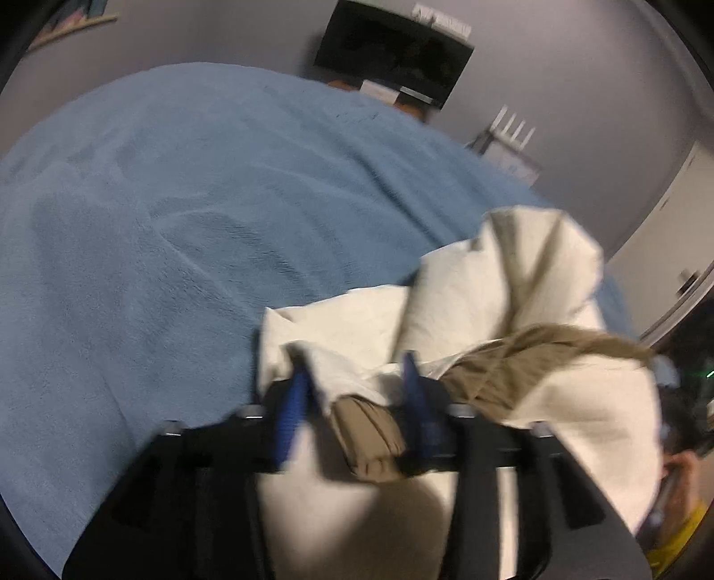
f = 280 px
Q: Camera distance of the blue bed cover @ x=179, y=214?
A: 18.2 centimeters
Q: distance from camera to the spot at pixel x=412, y=84?
A: 107.1 centimeters
Q: If I'm looking through this camera, how far away is the spot at pixel x=237, y=496?
A: 4.3 centimeters
